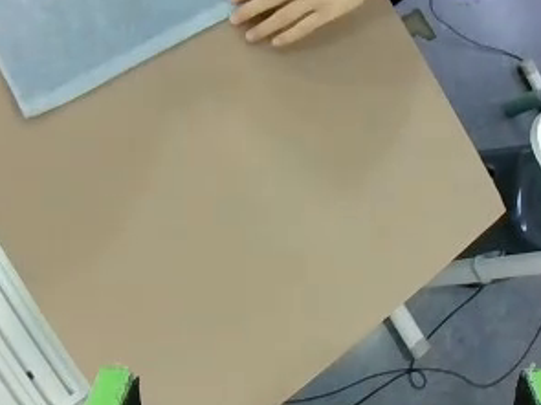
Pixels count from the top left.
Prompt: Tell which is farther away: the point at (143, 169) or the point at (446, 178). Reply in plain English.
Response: the point at (446, 178)

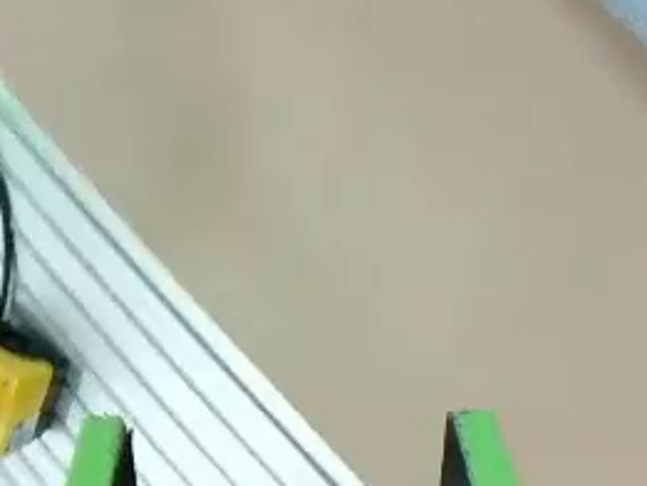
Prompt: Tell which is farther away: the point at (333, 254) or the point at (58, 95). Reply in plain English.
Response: the point at (58, 95)

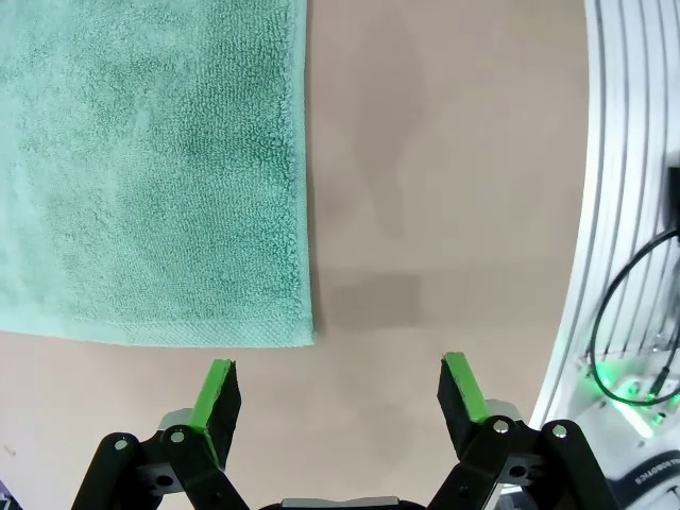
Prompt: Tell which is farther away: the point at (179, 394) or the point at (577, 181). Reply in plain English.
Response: the point at (179, 394)

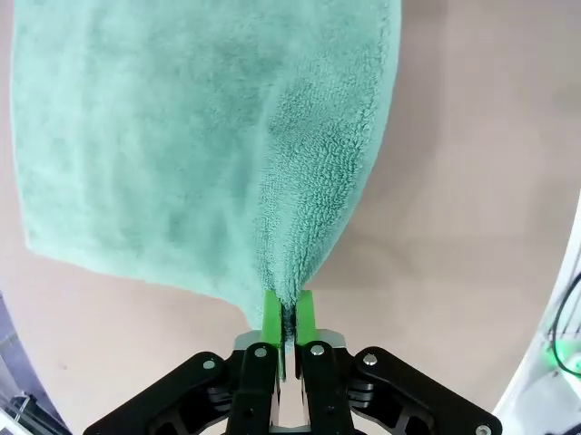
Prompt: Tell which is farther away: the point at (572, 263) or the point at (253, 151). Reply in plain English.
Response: the point at (572, 263)

